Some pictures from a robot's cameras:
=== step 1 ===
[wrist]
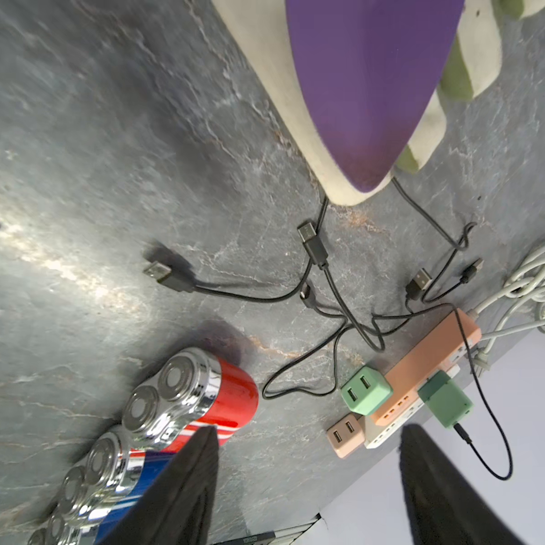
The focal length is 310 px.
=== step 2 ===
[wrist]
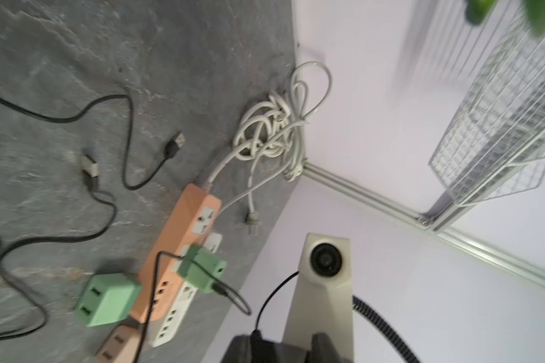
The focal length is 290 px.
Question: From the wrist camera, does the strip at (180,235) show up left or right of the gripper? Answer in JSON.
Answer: {"answer": "left"}

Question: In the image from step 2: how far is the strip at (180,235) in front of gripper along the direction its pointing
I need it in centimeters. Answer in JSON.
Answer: {"answer_cm": 21.8}

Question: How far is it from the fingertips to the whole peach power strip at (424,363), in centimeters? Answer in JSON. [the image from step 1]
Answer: {"answer_cm": 29.8}

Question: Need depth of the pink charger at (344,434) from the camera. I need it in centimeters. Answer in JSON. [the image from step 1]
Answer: {"answer_cm": 37.0}

